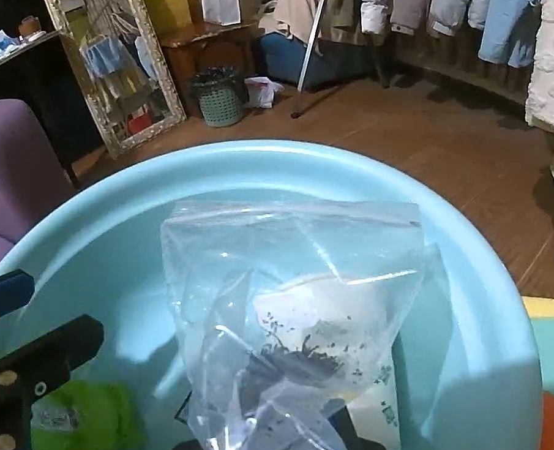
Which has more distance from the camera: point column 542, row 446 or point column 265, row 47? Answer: point column 265, row 47
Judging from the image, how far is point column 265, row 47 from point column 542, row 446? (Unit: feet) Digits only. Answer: 6.7
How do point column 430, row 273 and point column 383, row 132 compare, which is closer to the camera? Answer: point column 430, row 273
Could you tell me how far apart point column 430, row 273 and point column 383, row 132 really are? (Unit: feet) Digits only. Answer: 5.0
